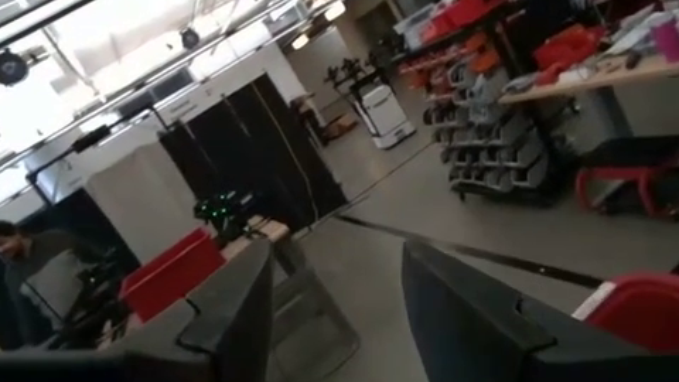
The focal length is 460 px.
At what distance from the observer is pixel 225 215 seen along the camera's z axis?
2.973m

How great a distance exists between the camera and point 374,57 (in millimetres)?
5661

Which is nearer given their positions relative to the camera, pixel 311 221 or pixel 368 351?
pixel 368 351

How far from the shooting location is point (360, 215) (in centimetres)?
464.7

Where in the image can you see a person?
(13, 258)

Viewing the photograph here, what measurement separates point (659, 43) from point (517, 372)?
2.263 meters

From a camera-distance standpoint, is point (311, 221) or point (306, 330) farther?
point (311, 221)

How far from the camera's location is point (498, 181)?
3.197 meters

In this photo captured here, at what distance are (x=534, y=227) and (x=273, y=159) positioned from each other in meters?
2.834

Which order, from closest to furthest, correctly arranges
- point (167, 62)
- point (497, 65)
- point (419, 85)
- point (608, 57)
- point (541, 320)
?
point (541, 320)
point (608, 57)
point (497, 65)
point (419, 85)
point (167, 62)

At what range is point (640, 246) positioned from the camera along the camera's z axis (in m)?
2.252

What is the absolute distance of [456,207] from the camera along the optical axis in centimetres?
364.6

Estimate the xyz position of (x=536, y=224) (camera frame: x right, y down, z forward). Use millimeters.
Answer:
(1184, 200, 2875)

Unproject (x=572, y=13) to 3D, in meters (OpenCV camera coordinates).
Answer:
(1.377, -1.058, 2.817)

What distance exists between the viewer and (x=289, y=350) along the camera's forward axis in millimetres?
3045

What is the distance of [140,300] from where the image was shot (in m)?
2.322

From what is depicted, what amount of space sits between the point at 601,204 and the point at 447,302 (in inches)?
111.54
